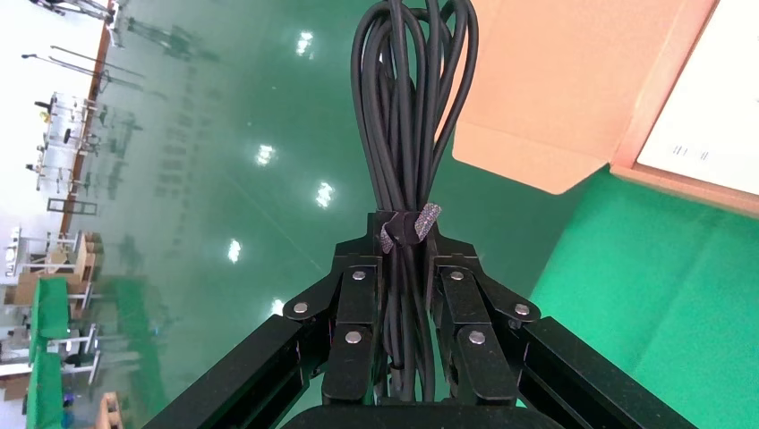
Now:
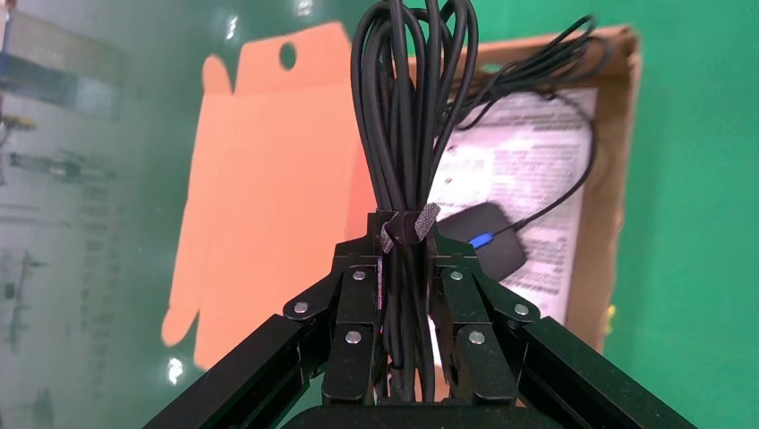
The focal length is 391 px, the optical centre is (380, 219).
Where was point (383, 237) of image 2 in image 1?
on the gripper
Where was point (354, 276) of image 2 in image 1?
on the gripper
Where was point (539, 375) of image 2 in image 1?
on the gripper
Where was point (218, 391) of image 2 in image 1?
on the gripper
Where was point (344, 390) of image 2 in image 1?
on the gripper
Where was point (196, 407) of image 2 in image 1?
on the gripper
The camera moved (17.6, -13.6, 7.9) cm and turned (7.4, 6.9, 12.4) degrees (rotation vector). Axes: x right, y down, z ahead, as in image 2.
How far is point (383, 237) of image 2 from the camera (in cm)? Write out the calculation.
Same point in image 1: it moves with the camera, so can't triangulate
Estimated depth ≈ 14.2 cm
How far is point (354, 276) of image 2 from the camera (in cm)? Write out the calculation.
Same point in image 1: it moves with the camera, so can't triangulate
Estimated depth ≈ 11.9 cm
